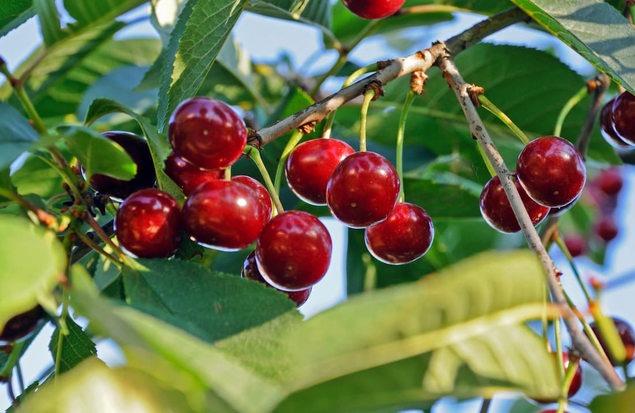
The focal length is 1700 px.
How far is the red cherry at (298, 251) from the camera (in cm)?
44.1
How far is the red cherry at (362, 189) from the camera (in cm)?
45.1
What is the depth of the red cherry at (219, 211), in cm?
43.4
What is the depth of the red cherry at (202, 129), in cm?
43.5
